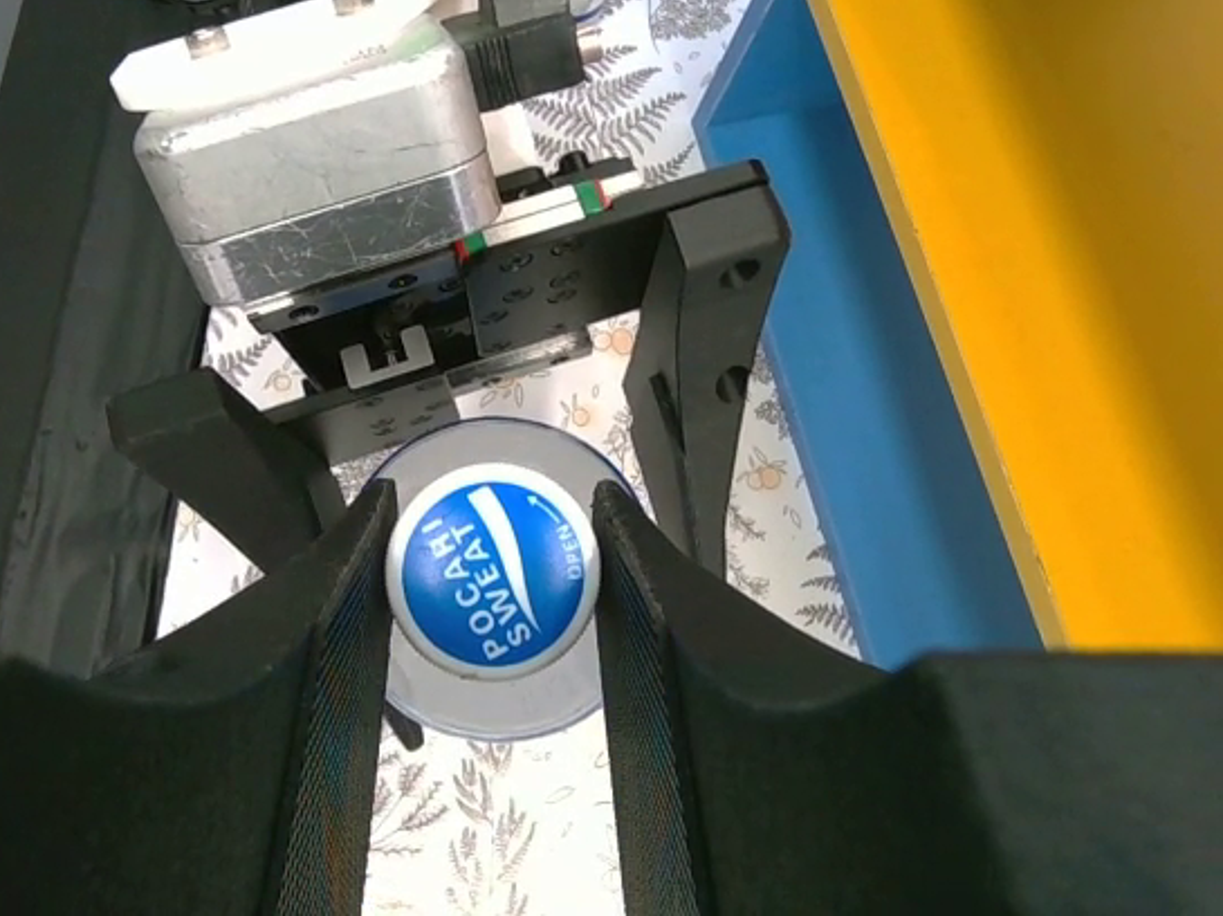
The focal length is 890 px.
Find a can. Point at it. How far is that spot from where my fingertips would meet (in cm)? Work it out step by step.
Where the fingertips would meet: at (497, 500), depth ≈ 14.9 cm
Can: at (492, 562), depth ≈ 11.7 cm
Ahead = object depth − fingertip depth = 11.7 − 14.9 = -3.2 cm
Right of the fingertips ≈ 0.0 cm
Down from the fingertips ≈ 0.4 cm
Distance = √(ahead² + right² + down²) = √((-3.2)² + 0.0² + 0.4²) = 3.2 cm
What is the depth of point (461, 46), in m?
0.108
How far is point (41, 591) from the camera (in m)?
0.379
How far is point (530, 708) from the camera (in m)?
0.153
